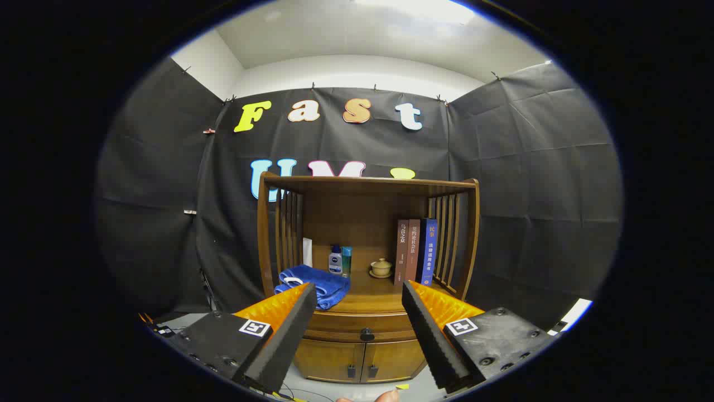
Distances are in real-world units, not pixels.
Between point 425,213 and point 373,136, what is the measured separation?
0.728 m

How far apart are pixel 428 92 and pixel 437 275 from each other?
165.8 centimetres

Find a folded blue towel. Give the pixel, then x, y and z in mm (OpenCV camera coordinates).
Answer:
(332, 287), at (-78, 245, 449)

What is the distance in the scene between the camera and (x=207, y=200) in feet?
3.073

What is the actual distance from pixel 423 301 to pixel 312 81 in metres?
1.804

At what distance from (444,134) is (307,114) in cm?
104.4

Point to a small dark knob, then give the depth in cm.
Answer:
(366, 334), 35.3 cm

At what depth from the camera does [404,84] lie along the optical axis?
4.087ft

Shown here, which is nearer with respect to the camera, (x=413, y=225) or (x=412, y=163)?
(x=413, y=225)

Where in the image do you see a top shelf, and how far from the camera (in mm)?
[368, 183], 423 mm

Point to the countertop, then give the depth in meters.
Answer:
[374,290], 0.535 meters

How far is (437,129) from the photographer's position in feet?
3.887

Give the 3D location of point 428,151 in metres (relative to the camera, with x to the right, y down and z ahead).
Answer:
(0.470, -0.456, 1.161)

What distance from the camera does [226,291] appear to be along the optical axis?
3.023 ft

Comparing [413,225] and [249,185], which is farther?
[249,185]

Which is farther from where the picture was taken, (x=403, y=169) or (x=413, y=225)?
(x=403, y=169)

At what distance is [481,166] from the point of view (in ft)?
3.043

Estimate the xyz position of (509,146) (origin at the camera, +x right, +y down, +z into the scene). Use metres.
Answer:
(0.853, -0.410, 0.734)

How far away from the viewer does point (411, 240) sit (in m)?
0.575

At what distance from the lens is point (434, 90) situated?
125.0 cm

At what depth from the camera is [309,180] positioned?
40.2cm

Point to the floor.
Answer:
[312,393]

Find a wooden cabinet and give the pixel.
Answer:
[368, 234]
